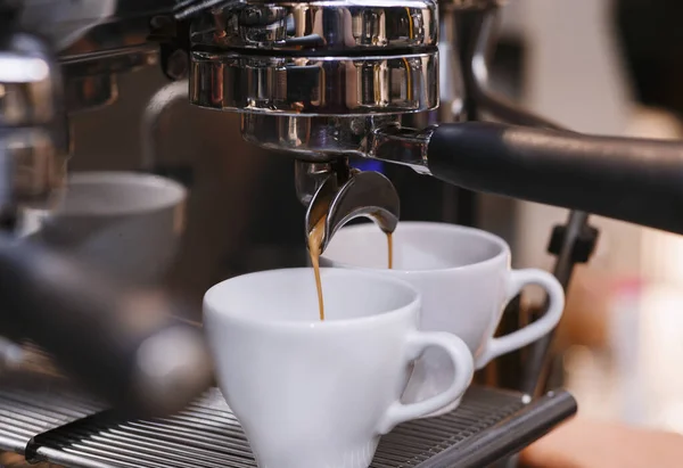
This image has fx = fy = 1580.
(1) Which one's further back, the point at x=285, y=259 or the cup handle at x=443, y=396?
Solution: My answer is the point at x=285, y=259.
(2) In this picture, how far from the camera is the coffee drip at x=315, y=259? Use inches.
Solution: That's 20.2 inches.
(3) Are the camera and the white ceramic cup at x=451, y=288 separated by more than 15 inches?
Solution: yes
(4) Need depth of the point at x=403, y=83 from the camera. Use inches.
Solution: It's roughly 19.2 inches from the lens.
